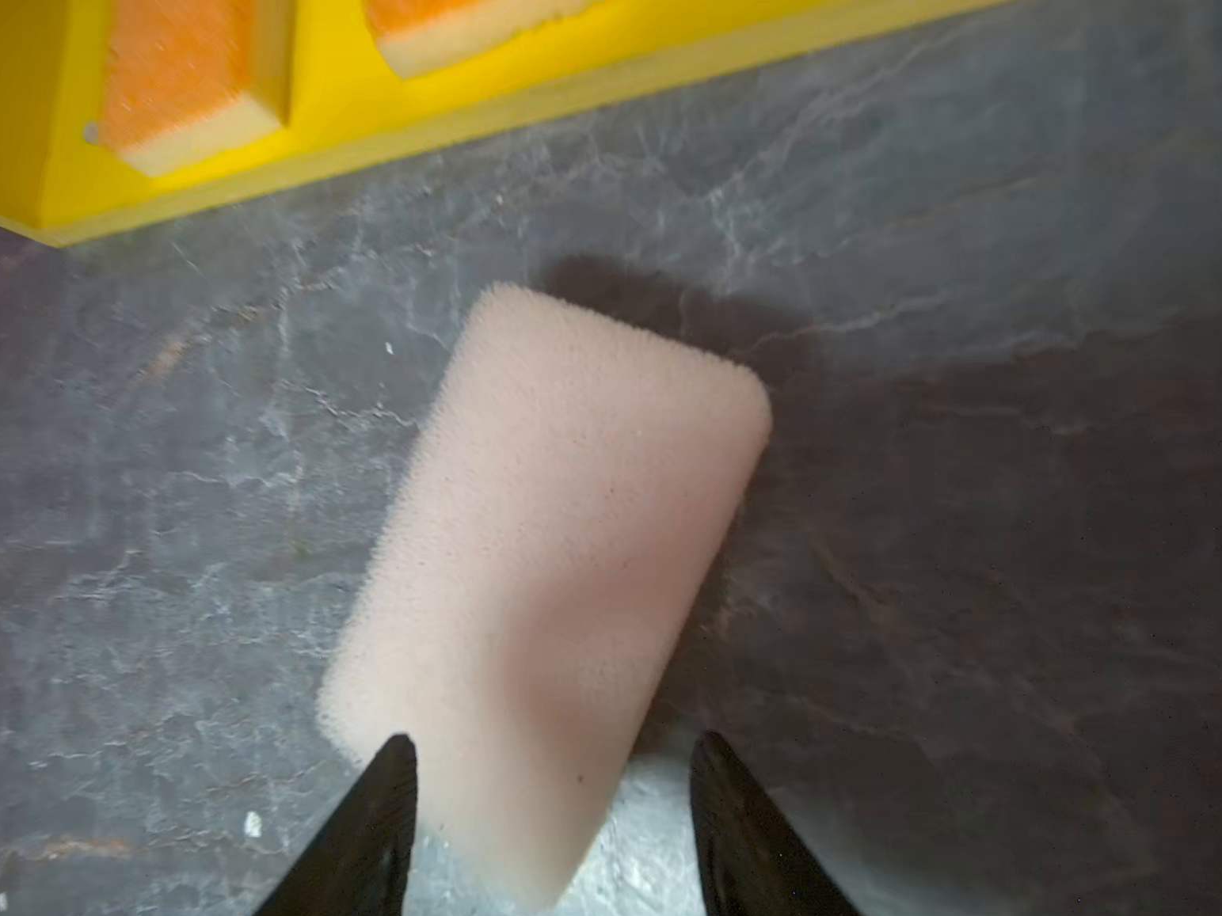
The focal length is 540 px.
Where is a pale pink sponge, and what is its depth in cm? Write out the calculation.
Position in the image: (593, 440)
Endpoints: (425, 825), (638, 329)
Apparent size = √((638 - 425)² + (825 - 329)²) = 540 px
True size ≈ 10.9 cm
Depth = focal length × true size / apparent size = 540 × 10.9 / 540 = 10.9 cm
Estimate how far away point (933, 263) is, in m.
0.115
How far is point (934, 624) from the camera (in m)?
0.108
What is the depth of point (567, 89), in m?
0.146
